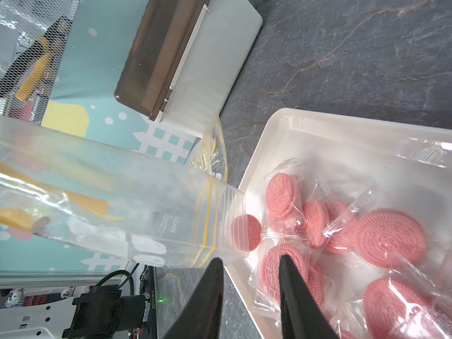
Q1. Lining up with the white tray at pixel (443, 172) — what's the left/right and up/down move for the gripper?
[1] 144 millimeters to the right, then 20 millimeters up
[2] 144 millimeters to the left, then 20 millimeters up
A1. [1] 144 millimeters to the right, then 20 millimeters up

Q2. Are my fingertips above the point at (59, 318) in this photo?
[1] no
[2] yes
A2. [2] yes

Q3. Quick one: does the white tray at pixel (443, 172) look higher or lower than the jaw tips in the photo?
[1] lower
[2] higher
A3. [2] higher

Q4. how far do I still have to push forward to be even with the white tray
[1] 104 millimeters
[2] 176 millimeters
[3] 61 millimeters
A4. [3] 61 millimeters

